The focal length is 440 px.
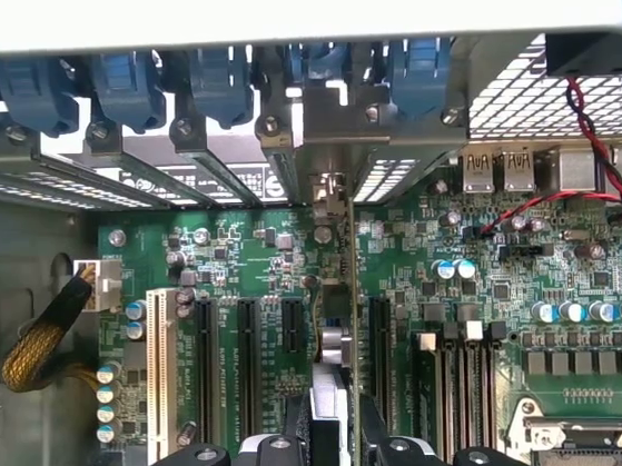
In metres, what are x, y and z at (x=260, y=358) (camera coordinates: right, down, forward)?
(-0.024, 0.060, 0.207)

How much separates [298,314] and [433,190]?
8.5 centimetres

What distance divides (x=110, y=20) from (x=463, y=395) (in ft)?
0.659

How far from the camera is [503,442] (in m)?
0.203

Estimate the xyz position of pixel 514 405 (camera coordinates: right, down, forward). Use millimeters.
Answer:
(95, 81, 204)

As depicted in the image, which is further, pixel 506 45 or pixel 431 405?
pixel 431 405

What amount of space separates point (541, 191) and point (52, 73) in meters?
0.191

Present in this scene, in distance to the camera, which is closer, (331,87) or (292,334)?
(331,87)

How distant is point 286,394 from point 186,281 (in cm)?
7.2

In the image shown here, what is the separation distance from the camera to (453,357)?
0.202m

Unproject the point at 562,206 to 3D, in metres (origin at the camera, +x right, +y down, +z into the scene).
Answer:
(0.118, -0.013, 0.209)

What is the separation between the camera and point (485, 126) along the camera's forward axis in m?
0.160

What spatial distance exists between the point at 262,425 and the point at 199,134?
15.4cm

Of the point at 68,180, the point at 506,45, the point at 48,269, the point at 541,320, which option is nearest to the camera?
the point at 506,45

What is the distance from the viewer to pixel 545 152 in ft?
0.624

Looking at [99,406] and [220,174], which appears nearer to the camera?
[220,174]

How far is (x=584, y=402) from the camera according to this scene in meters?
0.204

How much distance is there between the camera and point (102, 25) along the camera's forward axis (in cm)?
6.1

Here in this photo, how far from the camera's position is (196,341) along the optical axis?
206 millimetres

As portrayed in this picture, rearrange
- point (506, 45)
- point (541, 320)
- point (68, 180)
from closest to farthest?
point (506, 45) < point (68, 180) < point (541, 320)

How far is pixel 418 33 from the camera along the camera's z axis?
0.202 ft

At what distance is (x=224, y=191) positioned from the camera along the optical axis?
0.184 metres

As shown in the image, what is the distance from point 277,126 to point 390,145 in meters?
0.026
